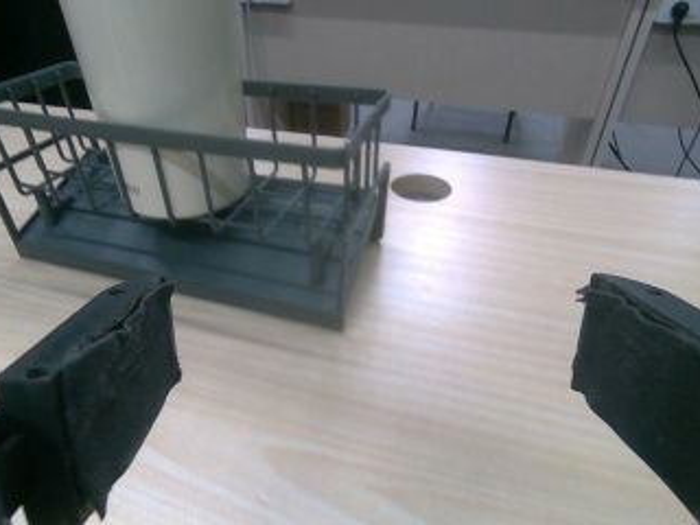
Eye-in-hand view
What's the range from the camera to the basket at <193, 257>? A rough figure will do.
29 centimetres.

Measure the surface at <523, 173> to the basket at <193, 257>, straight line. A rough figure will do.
30 centimetres.

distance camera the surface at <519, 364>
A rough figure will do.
25 centimetres.

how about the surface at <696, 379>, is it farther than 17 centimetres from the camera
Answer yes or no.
No.

